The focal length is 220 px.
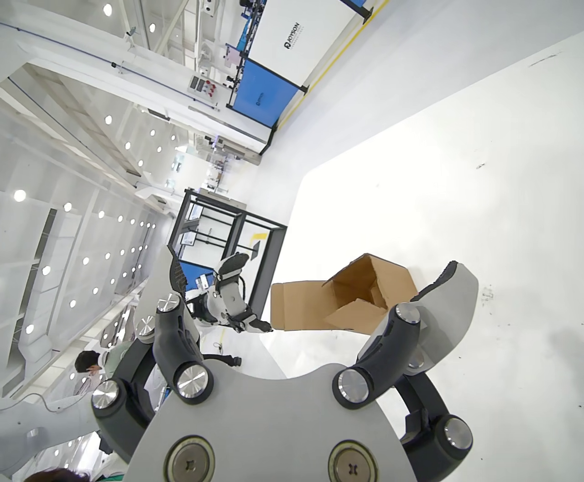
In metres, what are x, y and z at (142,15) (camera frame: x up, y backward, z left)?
(4.247, -3.733, 2.364)

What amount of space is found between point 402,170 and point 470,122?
12.0 cm

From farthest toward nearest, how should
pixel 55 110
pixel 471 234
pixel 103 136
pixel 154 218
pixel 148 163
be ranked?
pixel 154 218 → pixel 148 163 → pixel 103 136 → pixel 55 110 → pixel 471 234

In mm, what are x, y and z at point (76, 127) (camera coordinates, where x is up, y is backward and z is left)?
(2017, -3693, 3377)

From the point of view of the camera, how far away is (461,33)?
0.993 meters

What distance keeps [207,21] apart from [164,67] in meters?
2.052

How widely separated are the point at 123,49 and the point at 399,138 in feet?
13.262

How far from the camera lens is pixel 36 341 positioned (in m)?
3.980

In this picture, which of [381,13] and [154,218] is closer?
[381,13]

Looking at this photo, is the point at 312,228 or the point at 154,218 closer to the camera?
the point at 312,228

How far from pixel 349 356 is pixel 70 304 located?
624.7cm

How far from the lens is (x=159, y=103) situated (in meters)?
3.251

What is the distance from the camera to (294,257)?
70.4cm

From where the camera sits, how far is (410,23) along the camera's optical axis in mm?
1415

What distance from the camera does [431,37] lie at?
1.185 m

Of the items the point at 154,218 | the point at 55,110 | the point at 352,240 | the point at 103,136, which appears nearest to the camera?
the point at 352,240

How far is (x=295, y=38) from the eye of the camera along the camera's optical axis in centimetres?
259.4

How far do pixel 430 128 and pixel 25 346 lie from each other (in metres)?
6.100

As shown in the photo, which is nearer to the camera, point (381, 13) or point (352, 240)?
point (352, 240)

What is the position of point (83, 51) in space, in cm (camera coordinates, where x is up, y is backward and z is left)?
(241.9, -253.3, 233.2)

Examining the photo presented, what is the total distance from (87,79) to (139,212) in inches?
138.07

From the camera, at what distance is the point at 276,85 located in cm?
332.5

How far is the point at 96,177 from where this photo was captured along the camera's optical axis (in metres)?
4.586
